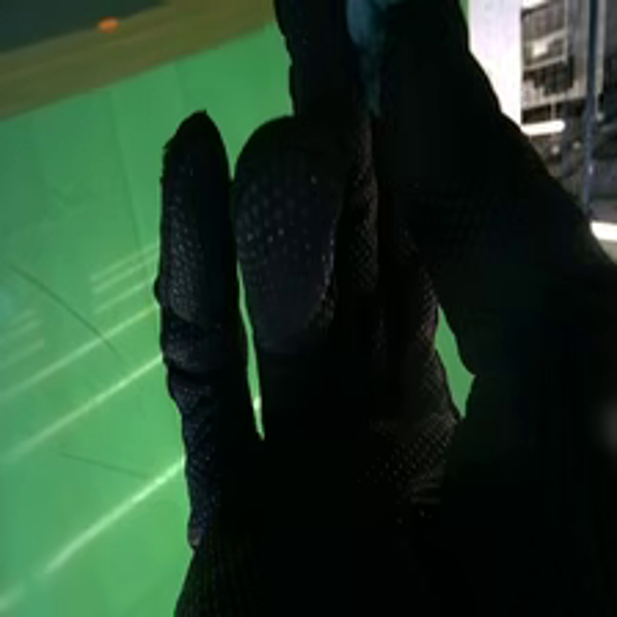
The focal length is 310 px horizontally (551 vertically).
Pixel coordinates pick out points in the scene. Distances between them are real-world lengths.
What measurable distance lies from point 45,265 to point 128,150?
205 mm

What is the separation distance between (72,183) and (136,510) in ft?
1.42

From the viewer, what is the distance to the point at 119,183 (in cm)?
66.5

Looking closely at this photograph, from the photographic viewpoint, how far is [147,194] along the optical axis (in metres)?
0.69

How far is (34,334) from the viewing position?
0.62 m

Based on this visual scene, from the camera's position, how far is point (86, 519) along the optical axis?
2.240 feet

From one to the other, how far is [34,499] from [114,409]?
0.17m

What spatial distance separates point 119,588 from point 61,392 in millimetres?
292

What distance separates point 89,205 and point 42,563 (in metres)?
0.43

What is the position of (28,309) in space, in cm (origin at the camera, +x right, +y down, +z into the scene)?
(-55.9, 0.5, 61.0)

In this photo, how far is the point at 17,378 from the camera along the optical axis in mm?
608

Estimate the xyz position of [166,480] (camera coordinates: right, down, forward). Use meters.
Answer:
(-0.355, 0.241, 0.758)

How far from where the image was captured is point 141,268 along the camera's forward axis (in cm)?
69.7

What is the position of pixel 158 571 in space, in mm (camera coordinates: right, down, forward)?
(-380, 370, 765)

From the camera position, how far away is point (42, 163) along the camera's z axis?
60.2 centimetres

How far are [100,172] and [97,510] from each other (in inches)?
16.59

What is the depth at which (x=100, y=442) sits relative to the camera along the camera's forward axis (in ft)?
2.25

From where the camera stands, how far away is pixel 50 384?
0.63 meters
